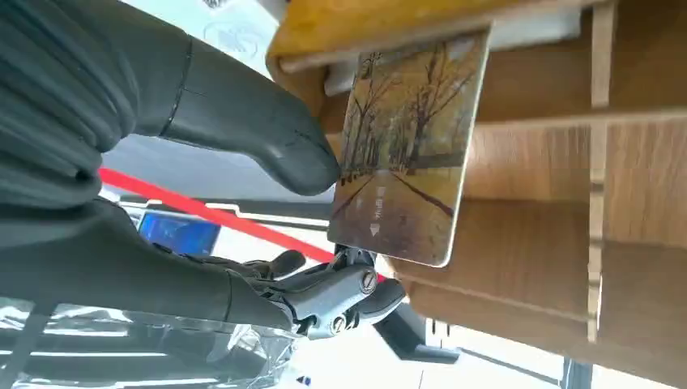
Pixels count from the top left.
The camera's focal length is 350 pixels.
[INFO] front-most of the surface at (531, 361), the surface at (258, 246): surface at (531, 361)
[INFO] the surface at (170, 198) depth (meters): 0.77
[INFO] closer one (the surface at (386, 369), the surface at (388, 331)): surface at (388, 331)
